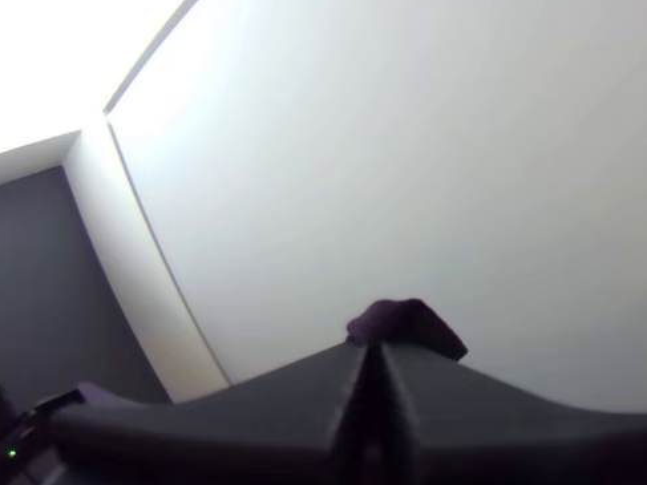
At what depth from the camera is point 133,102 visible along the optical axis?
1.245 meters

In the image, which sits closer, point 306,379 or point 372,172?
point 306,379

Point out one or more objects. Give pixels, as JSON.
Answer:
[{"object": "shirt", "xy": [407, 326]}]

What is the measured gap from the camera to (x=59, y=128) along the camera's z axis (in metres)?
1.455

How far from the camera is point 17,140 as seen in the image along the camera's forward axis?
1.366 metres

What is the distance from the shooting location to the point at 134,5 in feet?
3.607

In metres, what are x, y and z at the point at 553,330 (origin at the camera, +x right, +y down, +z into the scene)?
(0.393, 0.156, 0.708)

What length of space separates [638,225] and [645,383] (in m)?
0.296

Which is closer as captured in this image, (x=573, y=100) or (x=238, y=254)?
(x=573, y=100)

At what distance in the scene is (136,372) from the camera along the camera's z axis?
5.744 ft

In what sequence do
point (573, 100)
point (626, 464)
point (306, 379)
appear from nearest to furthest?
point (626, 464)
point (306, 379)
point (573, 100)

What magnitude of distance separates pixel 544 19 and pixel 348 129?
402mm

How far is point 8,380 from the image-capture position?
139.1 cm

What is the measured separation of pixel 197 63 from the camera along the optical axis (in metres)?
1.018

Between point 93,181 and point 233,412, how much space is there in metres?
1.780

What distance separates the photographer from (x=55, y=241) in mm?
1660

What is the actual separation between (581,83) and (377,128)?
361 mm

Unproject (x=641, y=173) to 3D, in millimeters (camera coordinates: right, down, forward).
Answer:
(455, -98, 538)
